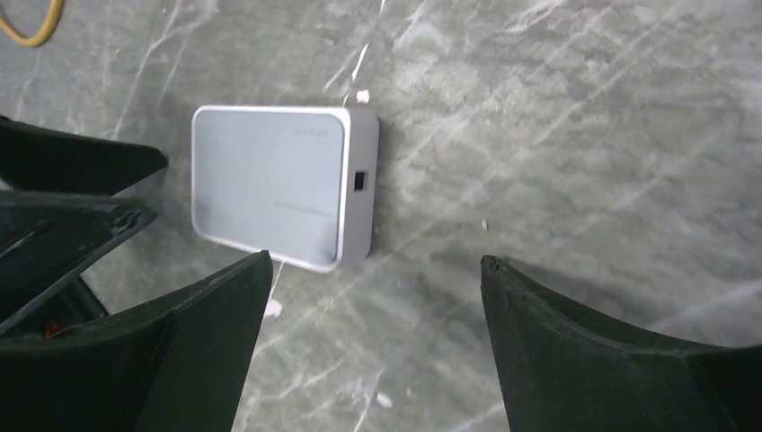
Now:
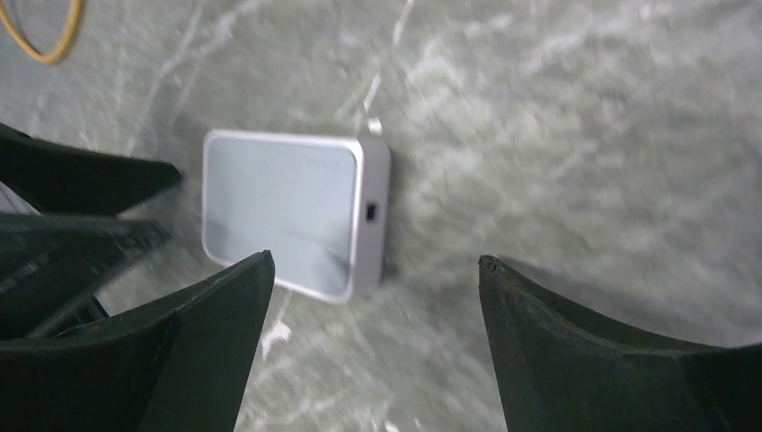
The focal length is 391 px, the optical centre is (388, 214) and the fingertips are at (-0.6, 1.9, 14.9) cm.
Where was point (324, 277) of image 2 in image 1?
[314, 248]
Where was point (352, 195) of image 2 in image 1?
[341, 164]
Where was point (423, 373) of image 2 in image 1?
[413, 341]
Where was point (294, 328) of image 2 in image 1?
[285, 302]
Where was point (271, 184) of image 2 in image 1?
[260, 156]
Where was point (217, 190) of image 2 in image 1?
[206, 165]
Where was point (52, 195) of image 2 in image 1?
[36, 178]
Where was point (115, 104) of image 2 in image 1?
[101, 86]
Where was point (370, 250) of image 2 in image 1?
[359, 219]
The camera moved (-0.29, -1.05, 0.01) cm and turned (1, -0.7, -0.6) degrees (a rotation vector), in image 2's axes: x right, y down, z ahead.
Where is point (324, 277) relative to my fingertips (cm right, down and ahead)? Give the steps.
Same point in image 1: (314, 248)
Lens distortion: small
Without the rotation = (314, 248) rotated by (-1, 0.7, 0.6) degrees = (318, 254)
Shift in y = 254 - 277 = -23 px
Pixels from centre = 254 - 214 = 40 px
Depth = (focal length · move down - pixels from centre · move ahead) / shift = (391 · (-1.05) - 40 · 0.01) / (-23) = (-410.55 - 0.4) / (-23) = -410.95 / (-23) = 17.9 cm
Right of the camera = (x - centre x) · depth / focal length = (324 - 388) · 17.9 / 391 = -2.9 cm
Down from the camera = (y - centre y) · depth / focal length = (277 - 214) · 17.9 / 391 = 2.9 cm
Offset = (right, down, depth) - fingertips = (-2.9, 2.9, 17.9) - (-0.6, 1.9, 14.9) = (-2.3, 1.0, 3.0) cm
Is that point where the fingertips would close? no
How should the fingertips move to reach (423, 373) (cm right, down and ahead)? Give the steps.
Same point in image 1: (413, 341)
Lens distortion: small
Without the rotation = (413, 341) rotated by (-1, 0.7, 0.6) degrees = (417, 349)
Shift in y = 349 - 373 = -24 px
Pixels from centre = 349 - 214 = 135 px
Depth = (focal length · move down - pixels from centre · move ahead) / shift = (391 · (-1.05) - 135 · 0.01) / (-24) = (-410.55 - 1.35) / (-24) = -411.9 / (-24) = 17.2 cm
Right of the camera = (x - centre x) · depth / focal length = (423 - 388) · 17.2 / 391 = 1.5 cm
Down from the camera = (y - centre y) · depth / focal length = (373 - 214) · 17.2 / 391 = 7.0 cm
Offset = (right, down, depth) - fingertips = (1.5, 7.0, 17.2) - (-0.6, 1.9, 14.9) = (2.1, 5.1, 2.3) cm
Is that point where the fingertips would close? no
